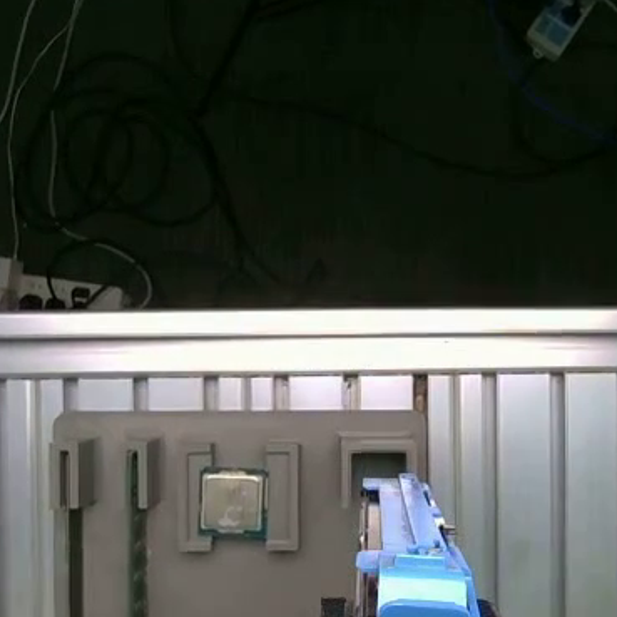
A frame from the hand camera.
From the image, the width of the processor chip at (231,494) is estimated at 3cm.
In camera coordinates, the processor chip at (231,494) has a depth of 36cm.
